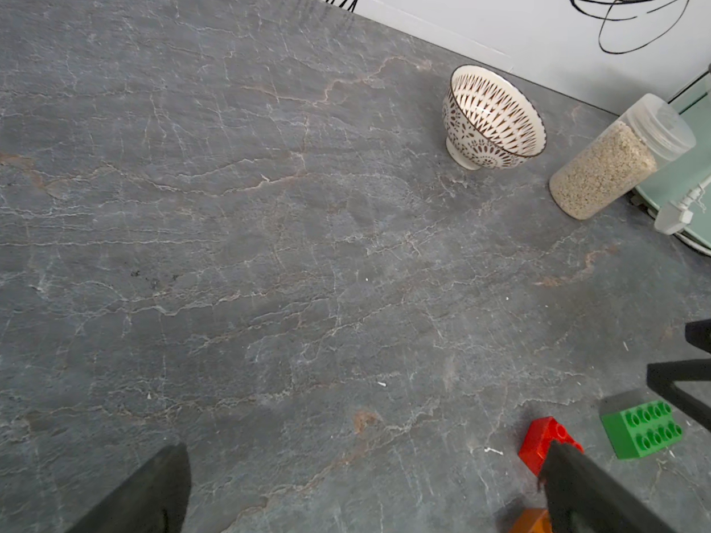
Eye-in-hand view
Would the green brick seen at (642, 429) sit on the right once the photo is rotated through 180 degrees? Return JSON.

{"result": "no"}

If the items were listed from top to bottom as they appear in the image, would the jar come before the green brick seen at (642, 429)? Return JSON.

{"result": "yes"}

